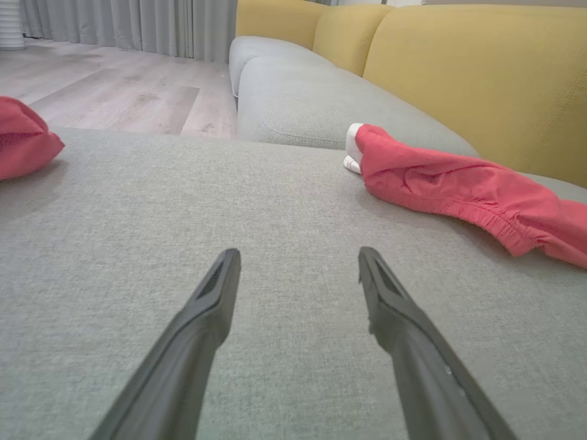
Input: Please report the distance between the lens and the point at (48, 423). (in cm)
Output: 11.2 cm
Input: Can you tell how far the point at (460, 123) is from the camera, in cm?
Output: 86.3 cm
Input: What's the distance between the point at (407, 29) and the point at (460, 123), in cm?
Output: 58.8 cm
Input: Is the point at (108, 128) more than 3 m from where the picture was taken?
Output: no
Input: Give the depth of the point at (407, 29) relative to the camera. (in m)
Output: 1.198 m
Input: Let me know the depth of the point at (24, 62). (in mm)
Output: 2048 mm
